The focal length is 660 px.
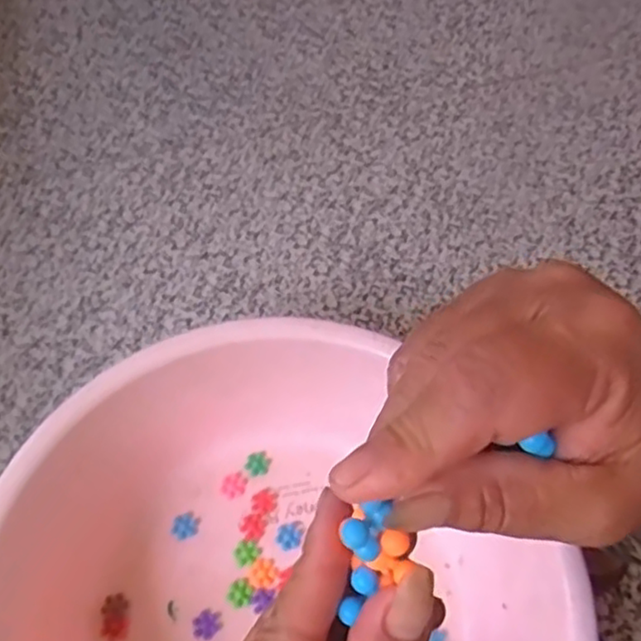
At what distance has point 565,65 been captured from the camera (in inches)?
44.94

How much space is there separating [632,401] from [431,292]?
2.345 ft

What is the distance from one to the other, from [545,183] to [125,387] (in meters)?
0.686

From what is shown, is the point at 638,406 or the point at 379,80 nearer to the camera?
the point at 638,406

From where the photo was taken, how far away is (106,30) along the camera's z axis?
3.863 feet

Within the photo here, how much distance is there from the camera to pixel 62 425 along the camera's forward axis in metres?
0.598

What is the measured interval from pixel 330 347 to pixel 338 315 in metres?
0.211

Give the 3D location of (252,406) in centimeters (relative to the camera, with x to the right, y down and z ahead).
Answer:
(-7.2, 9.1, 69.7)

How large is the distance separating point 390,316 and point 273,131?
384 millimetres

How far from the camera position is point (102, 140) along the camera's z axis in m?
1.015

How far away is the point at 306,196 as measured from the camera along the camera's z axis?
0.961 meters

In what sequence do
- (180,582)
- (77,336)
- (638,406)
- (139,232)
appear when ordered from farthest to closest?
(139,232), (77,336), (180,582), (638,406)

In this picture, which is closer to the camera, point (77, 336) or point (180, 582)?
point (180, 582)

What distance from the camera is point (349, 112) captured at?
3.493 feet

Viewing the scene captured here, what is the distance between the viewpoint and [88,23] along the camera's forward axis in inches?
46.47

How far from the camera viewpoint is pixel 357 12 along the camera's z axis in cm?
121.9

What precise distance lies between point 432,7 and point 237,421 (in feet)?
3.057

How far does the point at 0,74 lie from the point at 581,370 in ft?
3.887

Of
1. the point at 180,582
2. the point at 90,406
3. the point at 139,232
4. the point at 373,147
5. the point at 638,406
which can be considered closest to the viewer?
the point at 638,406

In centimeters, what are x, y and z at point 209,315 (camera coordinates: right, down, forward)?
(-14.2, -0.6, 84.4)

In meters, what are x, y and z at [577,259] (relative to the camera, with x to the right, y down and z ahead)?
(0.360, -0.085, 0.922)

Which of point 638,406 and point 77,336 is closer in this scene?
point 638,406

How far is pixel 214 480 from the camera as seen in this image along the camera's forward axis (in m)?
0.724
